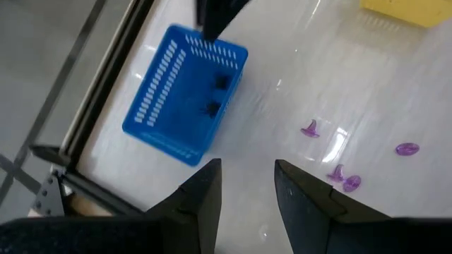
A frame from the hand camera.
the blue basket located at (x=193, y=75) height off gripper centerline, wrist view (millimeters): up: 16
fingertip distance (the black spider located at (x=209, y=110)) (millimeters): 222
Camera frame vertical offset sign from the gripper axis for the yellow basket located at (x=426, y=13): up
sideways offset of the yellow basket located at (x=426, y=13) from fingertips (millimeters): right: 211
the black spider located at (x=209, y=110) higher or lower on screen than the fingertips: higher
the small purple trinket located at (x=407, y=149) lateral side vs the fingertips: right
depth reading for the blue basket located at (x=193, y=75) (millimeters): 335
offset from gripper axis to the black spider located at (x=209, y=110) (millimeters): left: 37; down: 30
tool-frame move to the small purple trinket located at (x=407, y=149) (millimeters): right: 204; down: 60; forward: 151
